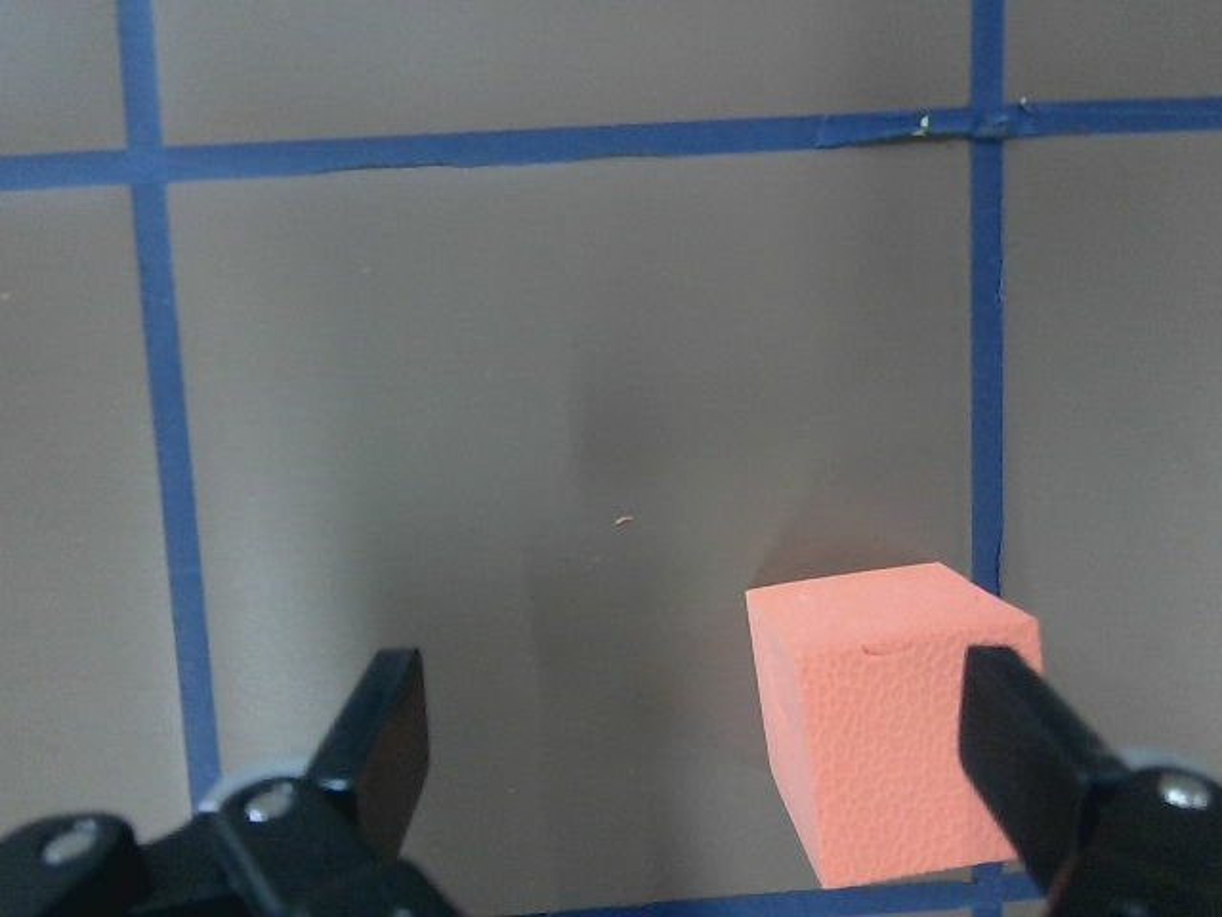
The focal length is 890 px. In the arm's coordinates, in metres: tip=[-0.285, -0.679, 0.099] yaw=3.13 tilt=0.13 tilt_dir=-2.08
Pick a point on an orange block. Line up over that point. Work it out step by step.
Orange block: at (860, 650)
Going straight down, the gripper lands at: (650, 553)
Gap right in the image ≈ 0.044 m
Gap up in the image ≈ -0.011 m
Image right, in the arm's axes = (cos(yaw), sin(yaw)) = (cos(3.13), sin(3.13)) = (-1.000, 0.012)
Image up, in the arm's axes = (-sin(yaw), cos(yaw)) = (-0.012, -1.000)
Move = gap right * image right + gap up * image up = 0.044 * (-1.000, 0.012) + (-0.011) * (-0.012, -1.000) = (-0.044, 0.012) m
New position = tip + move = (-0.285, -0.679) + (-0.044, 0.012) = (-0.329, -0.667) m
Length of the move = sqrt((-0.044)^2 + 0.012^2) = 0.046 m
Lined up before moving (within 0.02 m)? 0.046 >= 0.02, so no
